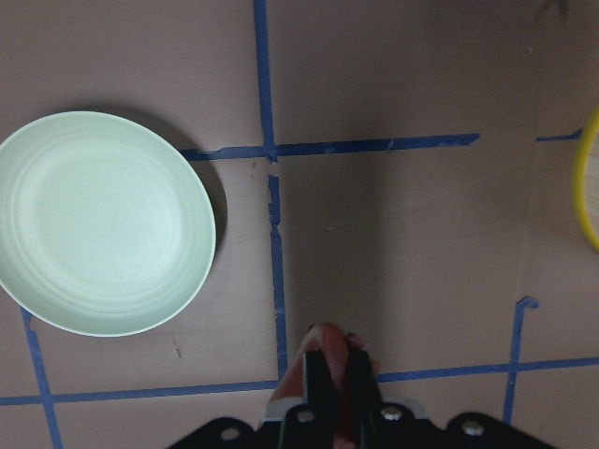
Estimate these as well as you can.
- Compare the depth of the surface at (455, 257) and the surface at (305, 24). Which is farther?
(1) the surface at (305, 24)
(2) the surface at (455, 257)
- 2
- Compare the depth of the surface at (523, 77) and the surface at (173, 375). Which is farther?
(1) the surface at (523, 77)
(2) the surface at (173, 375)
- 2
- Compare the depth of the surface at (51, 422) and the surface at (469, 61). Which is farther?
(1) the surface at (51, 422)
(2) the surface at (469, 61)
- 1
- What's the camera's distance to the surface at (525, 254)?
(1) 26.0 centimetres
(2) 70.0 centimetres
(3) 42.6 centimetres
- 3
- In three-dimensional space, how far apart are the surface at (455, 257) and the surface at (525, 254)?
(1) 4.0 centimetres
(2) 7.0 centimetres
(3) 12.5 centimetres
- 2
- Can you estimate how far the surface at (173, 375) is from the surface at (469, 61)?
(1) 89.0 centimetres
(2) 41.1 centimetres
- 2
